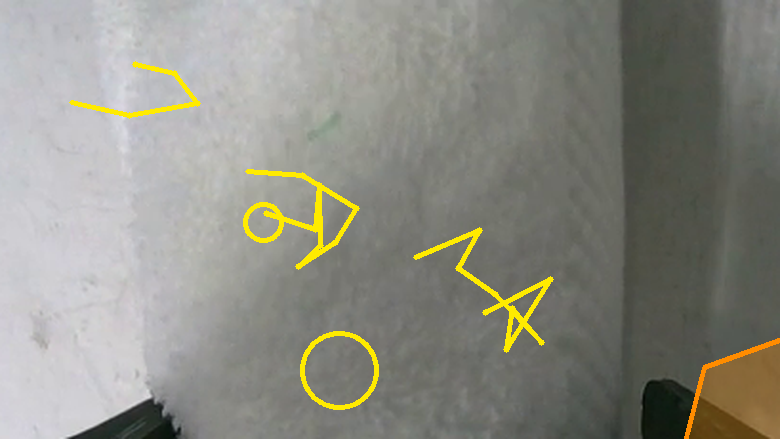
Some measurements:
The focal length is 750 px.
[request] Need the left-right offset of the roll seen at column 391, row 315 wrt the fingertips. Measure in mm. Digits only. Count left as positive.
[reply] 6
